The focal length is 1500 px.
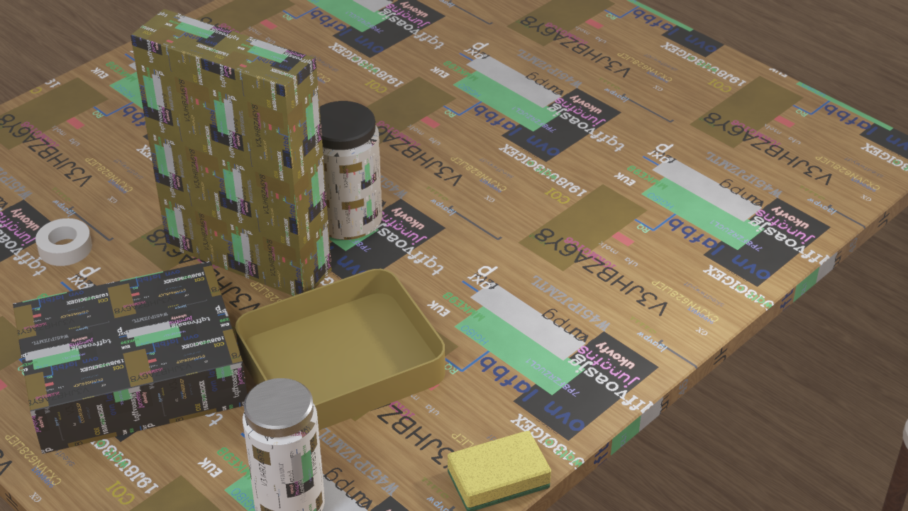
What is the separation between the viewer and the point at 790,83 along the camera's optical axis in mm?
1933

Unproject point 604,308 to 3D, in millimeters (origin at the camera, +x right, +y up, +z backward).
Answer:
(163, -57, -1622)

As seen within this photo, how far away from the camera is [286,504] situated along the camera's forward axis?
1368 millimetres

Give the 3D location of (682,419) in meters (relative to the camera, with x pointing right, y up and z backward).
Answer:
(0.423, -0.302, -2.764)

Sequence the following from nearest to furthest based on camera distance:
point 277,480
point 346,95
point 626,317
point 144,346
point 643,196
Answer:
point 277,480
point 144,346
point 626,317
point 643,196
point 346,95

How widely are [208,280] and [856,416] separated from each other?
5.225ft

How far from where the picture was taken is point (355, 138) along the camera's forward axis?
1611mm

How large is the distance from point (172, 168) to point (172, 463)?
0.330 meters

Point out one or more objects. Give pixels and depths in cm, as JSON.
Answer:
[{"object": "sponge", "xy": [499, 470], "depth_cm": 141.8}, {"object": "jar", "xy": [283, 447], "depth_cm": 131.5}]

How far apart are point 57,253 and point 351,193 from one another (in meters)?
0.333

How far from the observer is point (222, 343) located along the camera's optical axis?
4.896ft

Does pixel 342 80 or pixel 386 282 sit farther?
pixel 342 80

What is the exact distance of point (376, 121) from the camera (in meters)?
1.872

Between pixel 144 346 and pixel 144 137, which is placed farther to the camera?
pixel 144 137

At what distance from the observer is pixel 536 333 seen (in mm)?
1592

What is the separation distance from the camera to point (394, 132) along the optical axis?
6.086 feet

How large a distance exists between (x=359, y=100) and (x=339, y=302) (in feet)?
1.246

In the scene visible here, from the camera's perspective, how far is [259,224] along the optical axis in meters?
1.588
